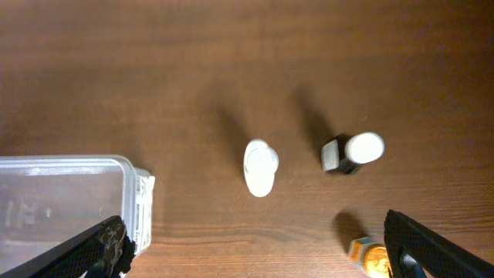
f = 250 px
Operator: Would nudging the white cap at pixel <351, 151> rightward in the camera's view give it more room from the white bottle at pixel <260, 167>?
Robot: yes
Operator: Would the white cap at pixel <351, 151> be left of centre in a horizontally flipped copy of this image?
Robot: yes
